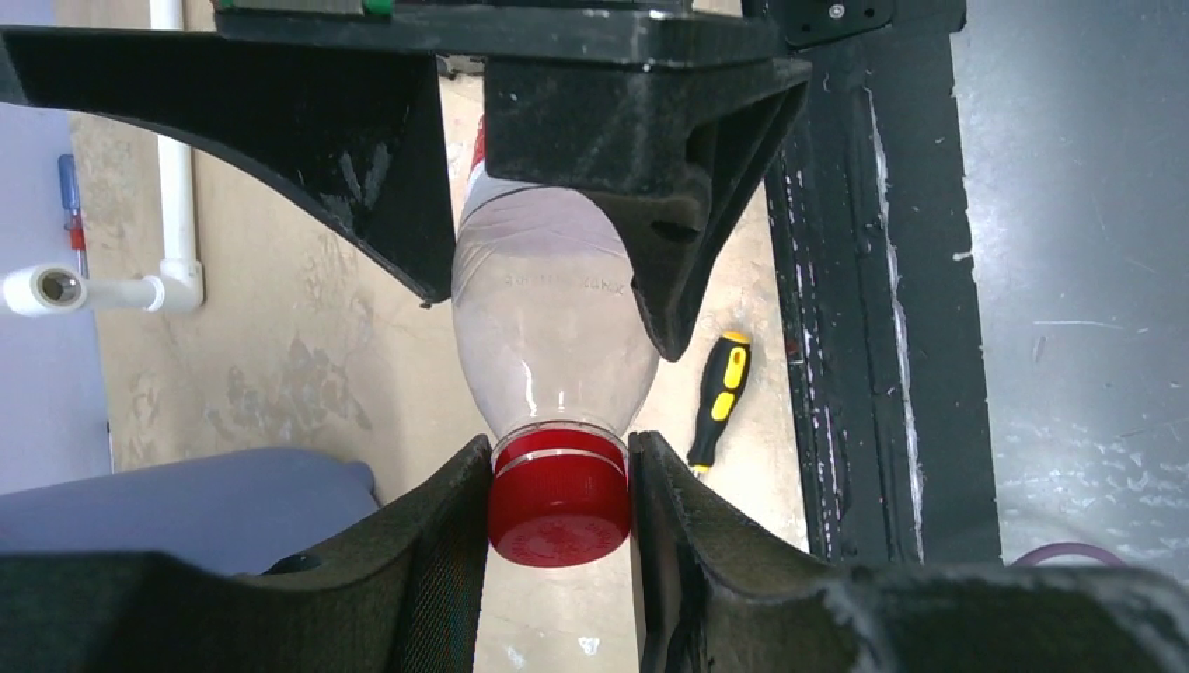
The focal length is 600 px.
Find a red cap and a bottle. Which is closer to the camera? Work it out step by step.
Red cap: at (558, 508), depth: about 11.7 cm
Bottle: at (555, 347), depth: about 14.4 cm
Comparison: 11.7 < 14.4
Closer: red cap
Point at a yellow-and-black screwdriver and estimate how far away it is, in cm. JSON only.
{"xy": [728, 363], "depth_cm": 42.4}
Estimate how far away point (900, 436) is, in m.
0.411
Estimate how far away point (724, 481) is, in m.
0.453
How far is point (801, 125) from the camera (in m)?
0.421
